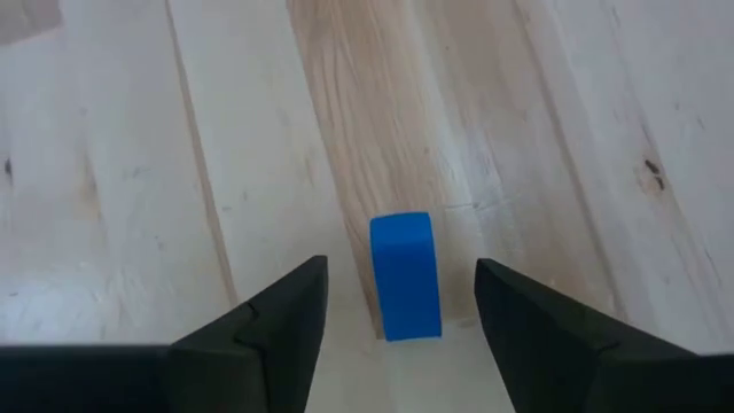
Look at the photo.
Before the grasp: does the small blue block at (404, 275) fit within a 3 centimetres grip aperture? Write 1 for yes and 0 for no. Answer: 1
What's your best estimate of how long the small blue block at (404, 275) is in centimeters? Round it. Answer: about 4 centimetres
